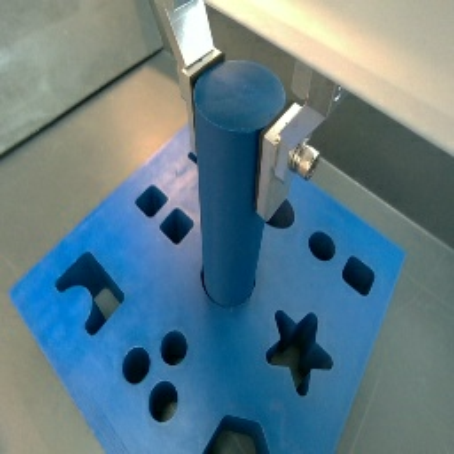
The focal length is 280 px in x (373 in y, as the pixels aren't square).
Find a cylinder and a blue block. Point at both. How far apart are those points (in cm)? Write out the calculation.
Cylinder: pixel (234, 101), depth: about 11.7 cm
Blue block: pixel (165, 369), depth: about 18.8 cm
Offset across the image: about 12.1 cm
Depth offset = 18.8 - 11.7 = 7.1 cm
Total distance = sqrt(offset across the image^2 + depth offset^2) = sqrt(12.1^2 + 7.1^2) = 14.0 cm
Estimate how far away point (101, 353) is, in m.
0.191
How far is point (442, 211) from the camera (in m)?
0.292
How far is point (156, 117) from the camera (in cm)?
38.5
